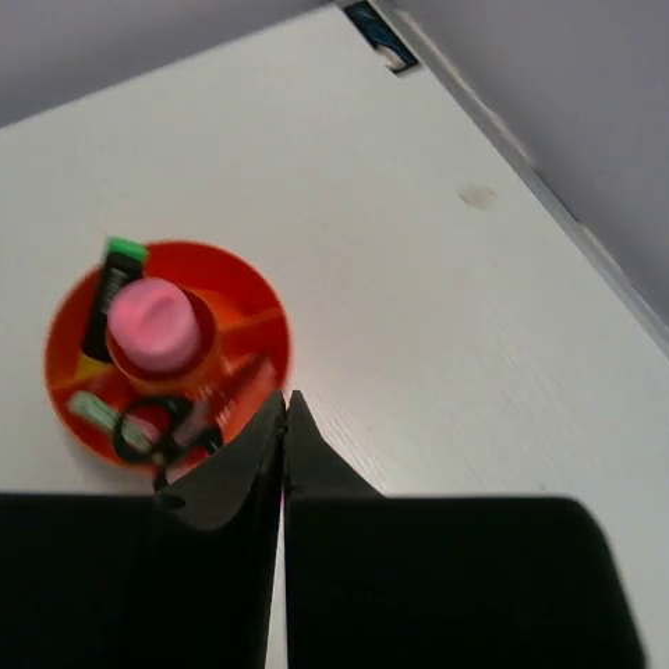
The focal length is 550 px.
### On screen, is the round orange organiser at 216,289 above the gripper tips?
yes

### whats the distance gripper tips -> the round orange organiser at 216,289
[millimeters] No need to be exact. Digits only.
250

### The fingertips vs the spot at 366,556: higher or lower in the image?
higher

